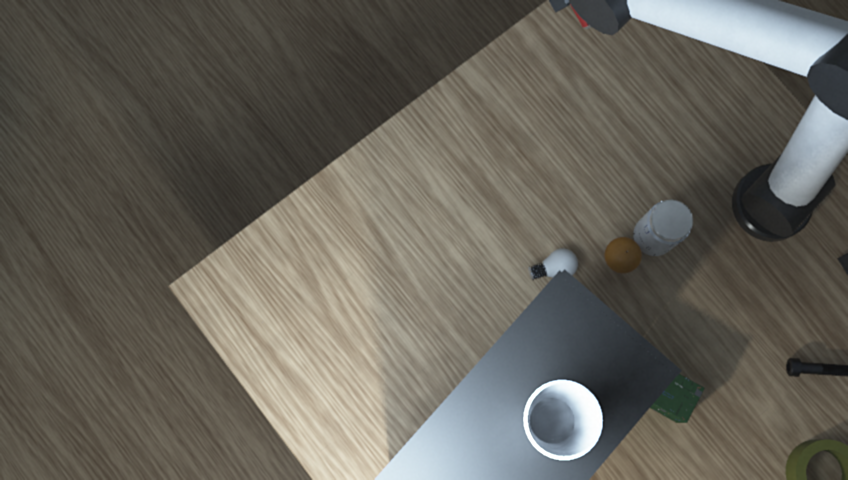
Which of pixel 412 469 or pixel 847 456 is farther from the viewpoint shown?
pixel 847 456

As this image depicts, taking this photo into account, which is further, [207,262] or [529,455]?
[207,262]

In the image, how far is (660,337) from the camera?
1.698m

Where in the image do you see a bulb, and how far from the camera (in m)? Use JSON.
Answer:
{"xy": [555, 264], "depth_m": 1.675}

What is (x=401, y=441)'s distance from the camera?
1668 millimetres

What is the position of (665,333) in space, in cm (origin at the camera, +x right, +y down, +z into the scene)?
(40.6, 15.7, 169.9)

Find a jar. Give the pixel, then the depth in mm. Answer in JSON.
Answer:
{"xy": [663, 227], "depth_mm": 1596}

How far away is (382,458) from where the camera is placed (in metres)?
1.663

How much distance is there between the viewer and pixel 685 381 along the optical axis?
1.615 metres

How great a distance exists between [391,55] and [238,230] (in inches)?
23.66

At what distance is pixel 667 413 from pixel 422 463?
2.021 feet

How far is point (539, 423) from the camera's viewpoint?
115.6cm

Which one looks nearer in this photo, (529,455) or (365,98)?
(529,455)

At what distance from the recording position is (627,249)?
5.477 ft

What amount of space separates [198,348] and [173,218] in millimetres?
336

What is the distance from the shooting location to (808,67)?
1237mm

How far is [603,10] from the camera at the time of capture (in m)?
1.379

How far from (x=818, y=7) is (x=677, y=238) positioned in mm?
1371

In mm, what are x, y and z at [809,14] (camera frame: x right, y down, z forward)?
(473, -277, 1239)
